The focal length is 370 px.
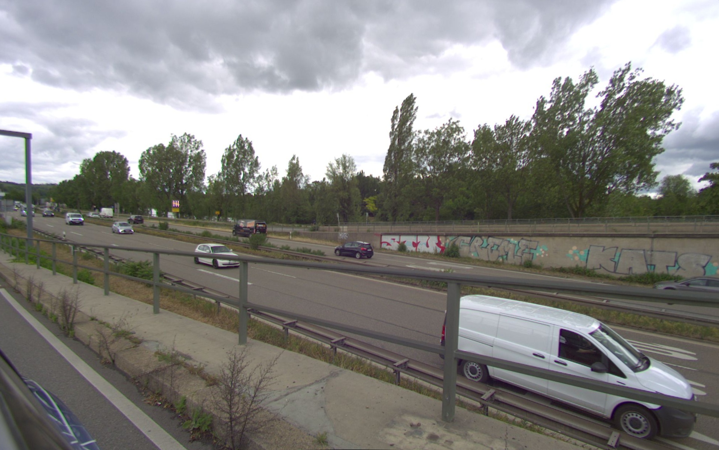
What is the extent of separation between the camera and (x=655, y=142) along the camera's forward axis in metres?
34.5

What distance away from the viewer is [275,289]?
1927cm

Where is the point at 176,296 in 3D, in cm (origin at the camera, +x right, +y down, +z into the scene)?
(-741, 296, 1561)

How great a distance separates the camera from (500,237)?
1313 inches

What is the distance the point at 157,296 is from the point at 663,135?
46.6m

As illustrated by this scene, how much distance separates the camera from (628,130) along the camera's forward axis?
35.5 meters

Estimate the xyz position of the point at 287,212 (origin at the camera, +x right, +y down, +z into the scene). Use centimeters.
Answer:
(-1418, -228, 7904)

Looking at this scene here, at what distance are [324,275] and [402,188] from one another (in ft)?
99.2

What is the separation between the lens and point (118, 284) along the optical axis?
18200 mm

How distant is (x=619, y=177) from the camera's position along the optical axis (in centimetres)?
3998

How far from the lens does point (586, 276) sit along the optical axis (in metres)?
28.3

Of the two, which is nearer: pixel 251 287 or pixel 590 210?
pixel 251 287

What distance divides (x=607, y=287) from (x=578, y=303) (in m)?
10.4

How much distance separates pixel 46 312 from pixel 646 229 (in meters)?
39.2

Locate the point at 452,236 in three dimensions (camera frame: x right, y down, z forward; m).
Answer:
(9.58, 1.25, 36.35)

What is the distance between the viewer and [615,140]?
37.1m

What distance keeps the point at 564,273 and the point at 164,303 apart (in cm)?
2840

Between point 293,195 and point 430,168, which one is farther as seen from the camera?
point 293,195

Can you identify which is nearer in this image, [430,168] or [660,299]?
[660,299]

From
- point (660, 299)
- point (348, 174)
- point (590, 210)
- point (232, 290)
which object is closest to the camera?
point (232, 290)

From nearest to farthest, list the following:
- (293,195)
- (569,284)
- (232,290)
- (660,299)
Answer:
(232,290) → (660,299) → (569,284) → (293,195)

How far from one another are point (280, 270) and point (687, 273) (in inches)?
1075

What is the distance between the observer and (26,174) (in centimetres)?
2399
